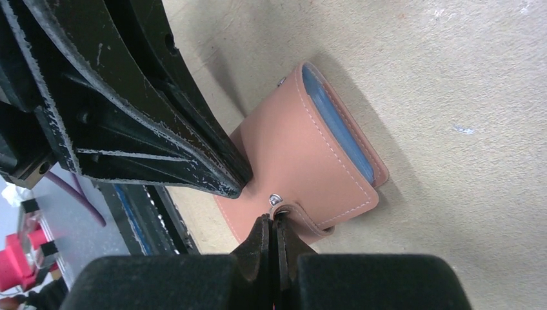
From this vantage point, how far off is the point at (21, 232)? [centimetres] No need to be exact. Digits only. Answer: 71
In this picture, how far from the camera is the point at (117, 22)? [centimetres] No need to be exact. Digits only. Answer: 10
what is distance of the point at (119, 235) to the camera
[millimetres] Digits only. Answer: 369
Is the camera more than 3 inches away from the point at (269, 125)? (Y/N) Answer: Y
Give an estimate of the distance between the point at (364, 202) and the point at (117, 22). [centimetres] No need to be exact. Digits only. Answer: 12
